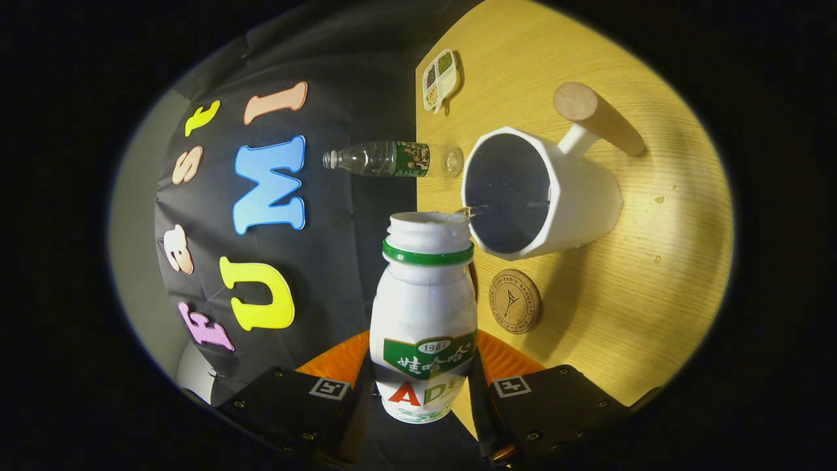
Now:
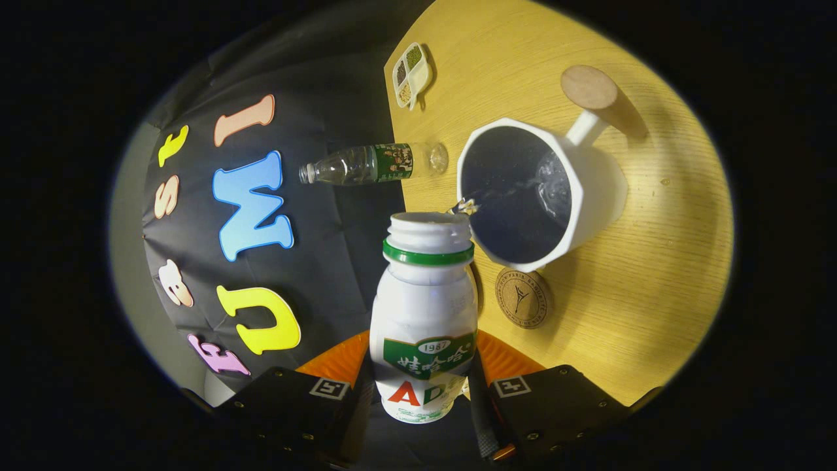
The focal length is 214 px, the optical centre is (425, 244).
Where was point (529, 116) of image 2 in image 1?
[542, 130]
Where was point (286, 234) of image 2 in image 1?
[298, 216]
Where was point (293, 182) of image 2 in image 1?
[313, 166]
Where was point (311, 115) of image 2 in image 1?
[340, 105]
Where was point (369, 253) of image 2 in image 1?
[373, 246]
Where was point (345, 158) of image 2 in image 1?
[367, 150]
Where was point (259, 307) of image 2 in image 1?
[259, 282]
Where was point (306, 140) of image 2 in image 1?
[331, 130]
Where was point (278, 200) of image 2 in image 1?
[296, 182]
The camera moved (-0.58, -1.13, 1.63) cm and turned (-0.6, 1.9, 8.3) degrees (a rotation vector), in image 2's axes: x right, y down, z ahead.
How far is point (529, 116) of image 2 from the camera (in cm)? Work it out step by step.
In image 1: (542, 130)
Lens distortion: too large to triangulate
Depth ≈ 15.2 cm
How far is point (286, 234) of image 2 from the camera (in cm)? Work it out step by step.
In image 1: (298, 216)
Lens distortion: too large to triangulate
Depth ≈ 54.2 cm
